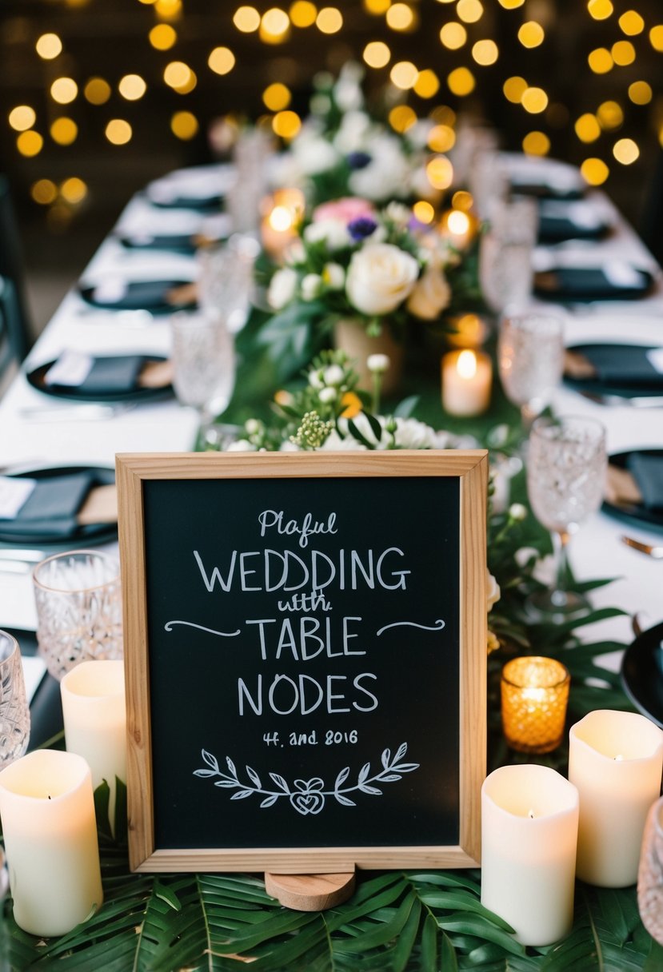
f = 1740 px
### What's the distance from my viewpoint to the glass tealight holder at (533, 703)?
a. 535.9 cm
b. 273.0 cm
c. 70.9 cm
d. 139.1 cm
d.

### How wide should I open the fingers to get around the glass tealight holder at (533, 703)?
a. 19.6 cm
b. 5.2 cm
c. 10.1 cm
b.

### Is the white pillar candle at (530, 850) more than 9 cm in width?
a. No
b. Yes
a.

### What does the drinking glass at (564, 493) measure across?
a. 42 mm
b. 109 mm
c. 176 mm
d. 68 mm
d.

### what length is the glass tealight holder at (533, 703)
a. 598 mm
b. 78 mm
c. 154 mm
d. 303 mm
b.

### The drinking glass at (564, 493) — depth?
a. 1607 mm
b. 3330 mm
a.

